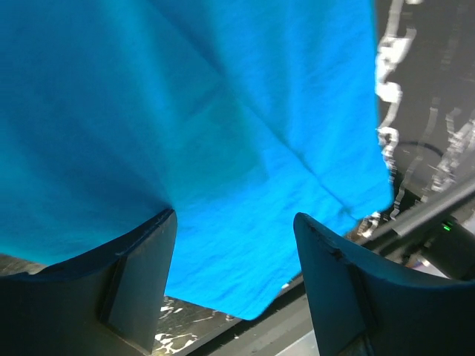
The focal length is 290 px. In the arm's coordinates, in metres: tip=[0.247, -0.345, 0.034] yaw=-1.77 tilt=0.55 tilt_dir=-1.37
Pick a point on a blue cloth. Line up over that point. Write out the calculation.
Blue cloth: pixel (225, 111)
Going straight down, the gripper lands at: (221, 200)
Offset right in the image ≈ 0.004 m
Offset up in the image ≈ 0.052 m
Image right, in the arm's axes = (cos(yaw), sin(yaw)) = (cos(-1.77), sin(-1.77)) = (-0.198, -0.980)
Image up, in the arm's axes = (-sin(yaw), cos(yaw)) = (0.980, -0.198)
Move = offset right · image right + offset up · image up = 0.004 · (-0.198, -0.980) + 0.052 · (0.980, -0.198) = (0.050, -0.014) m
Goal = tip + move = (0.247, -0.345) + (0.050, -0.014) = (0.297, -0.359) m
Distance to move = √(0.050² + (-0.014)²) = 0.052 m
Lined up already (within 0.02 m)? 0.052 ≥ 0.02, so no
